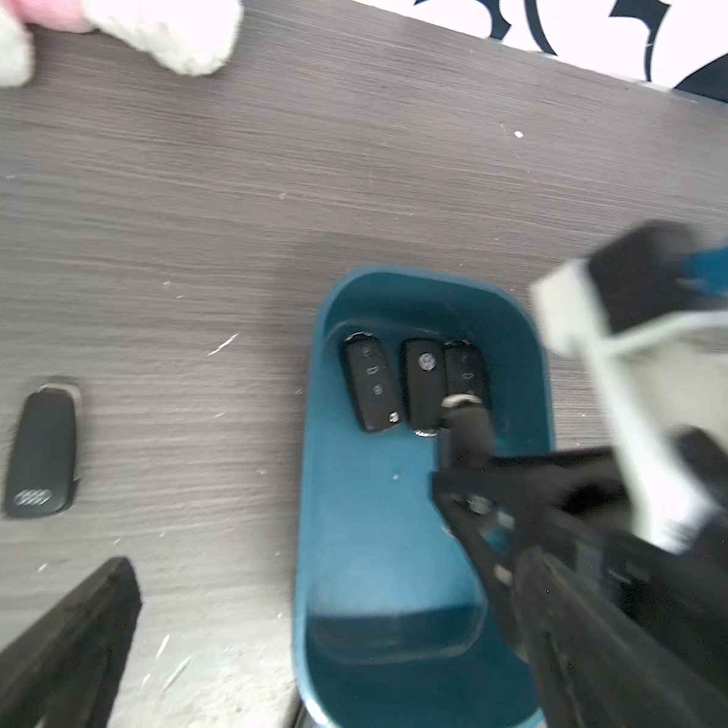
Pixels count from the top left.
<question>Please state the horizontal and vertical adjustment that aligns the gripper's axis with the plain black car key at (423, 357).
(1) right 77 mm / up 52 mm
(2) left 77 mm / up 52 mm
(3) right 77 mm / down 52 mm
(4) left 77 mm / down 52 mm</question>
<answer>3</answer>
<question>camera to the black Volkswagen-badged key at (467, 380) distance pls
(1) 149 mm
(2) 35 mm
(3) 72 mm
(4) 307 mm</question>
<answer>4</answer>
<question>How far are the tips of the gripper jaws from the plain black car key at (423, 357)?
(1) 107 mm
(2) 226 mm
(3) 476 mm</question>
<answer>2</answer>
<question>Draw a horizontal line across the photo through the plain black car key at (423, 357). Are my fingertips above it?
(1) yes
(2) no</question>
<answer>2</answer>
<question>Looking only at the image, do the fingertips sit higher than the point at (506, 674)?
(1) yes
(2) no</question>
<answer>1</answer>
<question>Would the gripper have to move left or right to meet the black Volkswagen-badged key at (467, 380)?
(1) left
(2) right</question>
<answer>2</answer>
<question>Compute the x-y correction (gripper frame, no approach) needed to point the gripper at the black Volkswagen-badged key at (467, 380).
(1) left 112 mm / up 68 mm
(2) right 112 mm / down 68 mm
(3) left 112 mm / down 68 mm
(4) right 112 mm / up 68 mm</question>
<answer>2</answer>
